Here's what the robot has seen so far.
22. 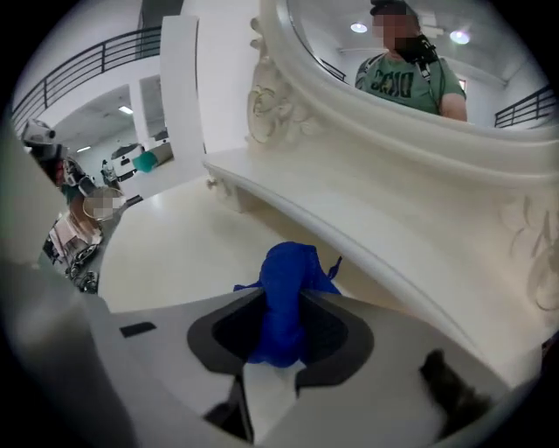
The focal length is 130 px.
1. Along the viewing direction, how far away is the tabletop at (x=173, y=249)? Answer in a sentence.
The tabletop at (x=173, y=249) lies at roughly 6.9 inches from the camera.
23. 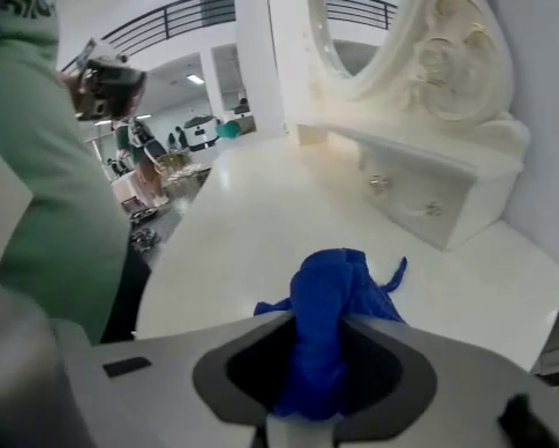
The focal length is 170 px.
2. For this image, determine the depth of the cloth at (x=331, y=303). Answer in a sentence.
In this image, the depth of the cloth at (x=331, y=303) is roughly 3.8 inches.
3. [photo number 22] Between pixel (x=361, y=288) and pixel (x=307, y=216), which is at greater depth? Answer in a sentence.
Comparing pixel (x=361, y=288) with pixel (x=307, y=216), the object at greater depth is pixel (x=361, y=288).
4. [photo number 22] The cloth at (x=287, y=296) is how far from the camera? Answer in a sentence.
The distance from the camera to the cloth at (x=287, y=296) is 3.7 inches.
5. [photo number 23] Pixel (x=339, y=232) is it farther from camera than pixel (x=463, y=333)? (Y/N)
Y.
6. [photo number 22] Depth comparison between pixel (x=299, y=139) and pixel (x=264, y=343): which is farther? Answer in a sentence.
Of the two, pixel (x=299, y=139) and pixel (x=264, y=343), the farther is pixel (x=299, y=139).
